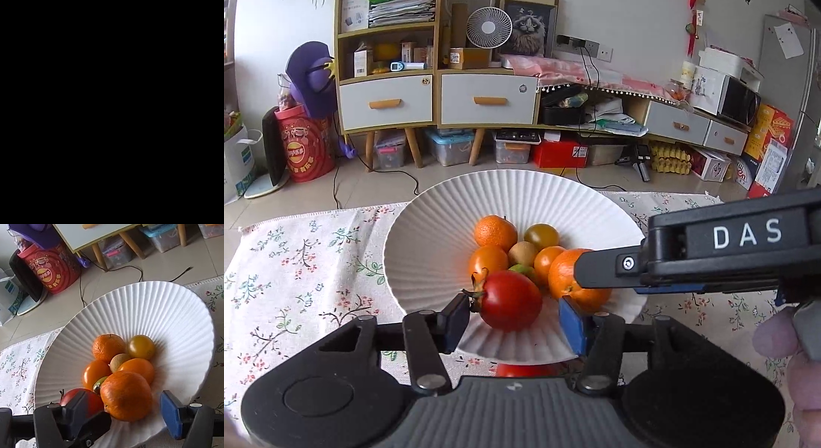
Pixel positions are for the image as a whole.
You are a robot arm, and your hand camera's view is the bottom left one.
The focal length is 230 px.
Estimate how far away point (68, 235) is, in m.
1.021
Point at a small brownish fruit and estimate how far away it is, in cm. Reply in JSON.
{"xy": [119, 362], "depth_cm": 23.2}
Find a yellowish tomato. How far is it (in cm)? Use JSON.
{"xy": [141, 347], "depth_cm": 23.3}
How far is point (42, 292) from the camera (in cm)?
138.7
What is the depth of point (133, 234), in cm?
106.3
